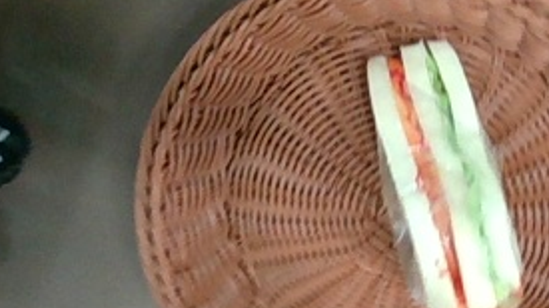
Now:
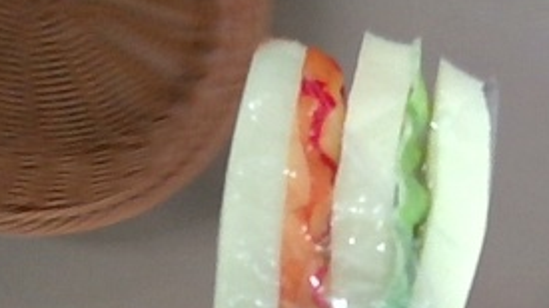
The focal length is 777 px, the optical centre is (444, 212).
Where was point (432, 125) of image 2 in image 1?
moved
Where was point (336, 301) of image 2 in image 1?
out of view
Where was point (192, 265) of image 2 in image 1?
out of view
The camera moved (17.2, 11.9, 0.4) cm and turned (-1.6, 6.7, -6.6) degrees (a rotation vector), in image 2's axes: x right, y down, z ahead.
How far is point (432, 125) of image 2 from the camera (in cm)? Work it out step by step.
Same point in image 1: it moved, so can't triangulate
Depth by eye ≈ 14.4 cm
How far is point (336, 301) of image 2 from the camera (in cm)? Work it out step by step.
Same point in image 1: out of view, so can't triangulate
Depth by eye ≈ 12.6 cm
